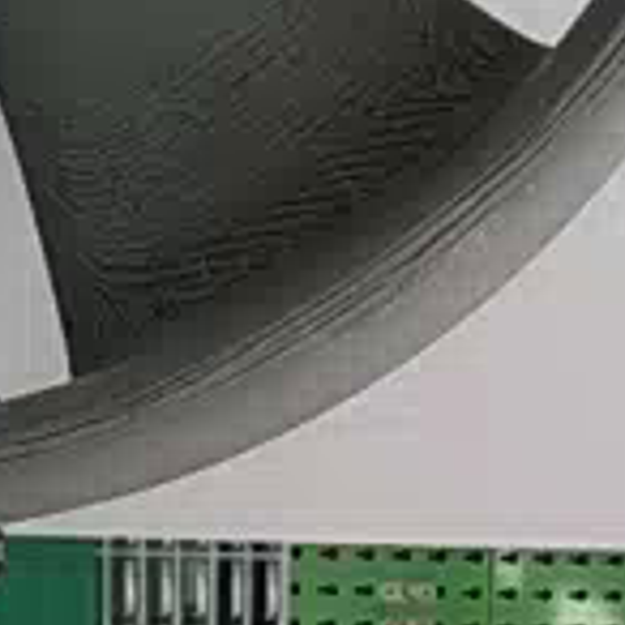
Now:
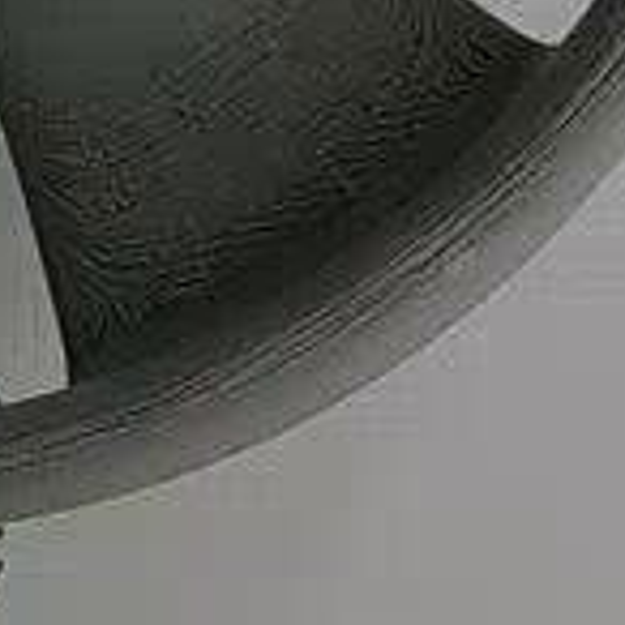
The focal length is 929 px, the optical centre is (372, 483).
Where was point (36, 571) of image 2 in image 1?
hidden
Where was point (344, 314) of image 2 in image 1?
moved
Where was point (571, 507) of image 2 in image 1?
hidden
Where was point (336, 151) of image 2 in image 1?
moved
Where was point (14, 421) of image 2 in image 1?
on the gripper
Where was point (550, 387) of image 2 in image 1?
hidden
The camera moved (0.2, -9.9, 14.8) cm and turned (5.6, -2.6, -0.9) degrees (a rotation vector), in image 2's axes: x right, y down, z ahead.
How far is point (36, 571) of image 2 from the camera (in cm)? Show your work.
In image 1: hidden, so can't triangulate
Estimated depth ~ 23.7 cm
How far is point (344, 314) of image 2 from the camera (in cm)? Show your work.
In image 1: it moved, so can't triangulate
Estimated depth ~ 10.5 cm
